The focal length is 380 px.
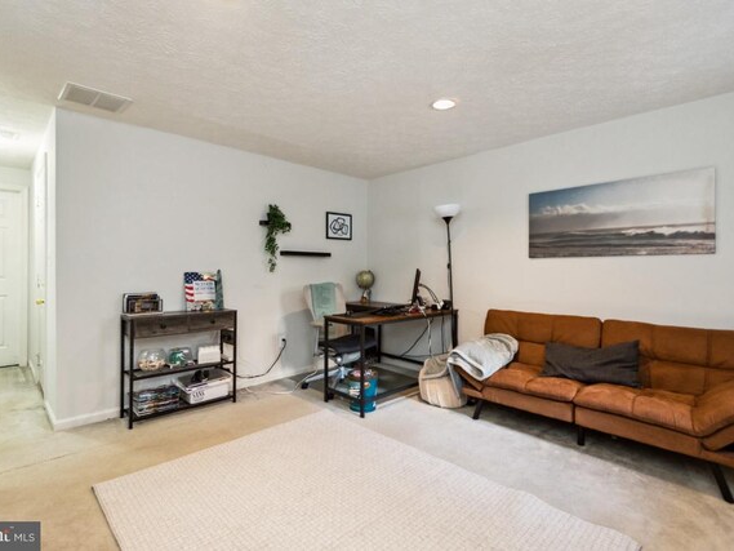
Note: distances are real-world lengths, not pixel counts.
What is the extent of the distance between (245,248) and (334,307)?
3.71ft

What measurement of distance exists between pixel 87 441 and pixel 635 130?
4.62 meters

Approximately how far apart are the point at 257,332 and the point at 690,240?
3749mm

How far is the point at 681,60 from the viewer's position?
2182 millimetres

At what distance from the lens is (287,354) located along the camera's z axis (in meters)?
4.24

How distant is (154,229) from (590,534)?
3583 mm

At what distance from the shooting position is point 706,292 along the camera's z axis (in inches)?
106

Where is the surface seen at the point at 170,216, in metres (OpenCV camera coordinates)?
(-1.73, -0.52, 3.36)

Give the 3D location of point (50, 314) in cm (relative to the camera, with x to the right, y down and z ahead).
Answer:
(-253, 31, 304)

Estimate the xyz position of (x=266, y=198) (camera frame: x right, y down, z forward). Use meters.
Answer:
(-1.07, -0.82, 4.05)

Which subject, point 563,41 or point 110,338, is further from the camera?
point 110,338

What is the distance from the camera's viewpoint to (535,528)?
1788 millimetres

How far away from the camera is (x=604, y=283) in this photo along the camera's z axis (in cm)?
315

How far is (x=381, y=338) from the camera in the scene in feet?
16.1

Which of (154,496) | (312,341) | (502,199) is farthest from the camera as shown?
(312,341)

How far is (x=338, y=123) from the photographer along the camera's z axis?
3104 mm

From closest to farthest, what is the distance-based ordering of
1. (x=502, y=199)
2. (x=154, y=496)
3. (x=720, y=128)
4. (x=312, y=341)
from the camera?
(x=154, y=496) < (x=720, y=128) < (x=502, y=199) < (x=312, y=341)

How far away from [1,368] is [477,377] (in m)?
5.34

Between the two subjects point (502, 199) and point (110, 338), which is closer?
point (110, 338)

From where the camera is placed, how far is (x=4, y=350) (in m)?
4.50

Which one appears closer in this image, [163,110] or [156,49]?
[156,49]

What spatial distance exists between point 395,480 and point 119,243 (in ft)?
9.03

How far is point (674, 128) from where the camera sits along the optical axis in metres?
2.82
